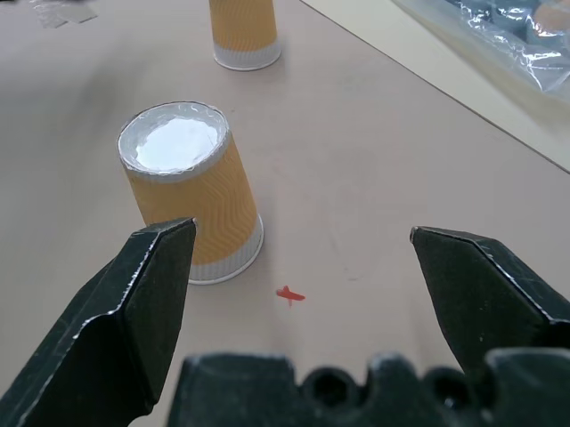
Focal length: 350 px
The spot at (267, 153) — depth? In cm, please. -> Looks like 27.6 cm.
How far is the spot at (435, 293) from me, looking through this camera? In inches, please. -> The camera is 3.6 in from the spot at (435, 293).
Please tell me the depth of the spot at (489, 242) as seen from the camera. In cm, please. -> About 7.5 cm from the camera.
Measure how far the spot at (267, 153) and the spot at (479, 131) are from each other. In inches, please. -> Close to 6.8 in.
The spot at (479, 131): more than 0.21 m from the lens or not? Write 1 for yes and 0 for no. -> 1
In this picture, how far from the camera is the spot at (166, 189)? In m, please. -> About 0.163 m from the camera.
